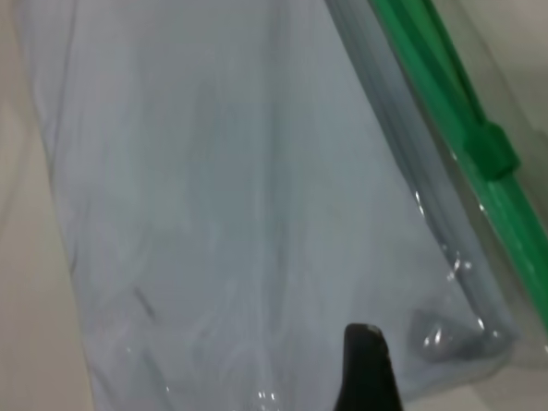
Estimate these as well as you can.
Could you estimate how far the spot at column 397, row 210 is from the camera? Roughly 0.163 metres.
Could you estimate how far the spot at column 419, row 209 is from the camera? Roughly 0.160 metres.
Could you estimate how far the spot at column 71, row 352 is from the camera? Roughly 0.311 metres.
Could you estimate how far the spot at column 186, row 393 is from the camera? Roughly 0.236 metres.
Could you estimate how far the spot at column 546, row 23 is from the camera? Roughly 0.135 metres.
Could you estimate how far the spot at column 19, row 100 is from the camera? Roughly 0.355 metres.
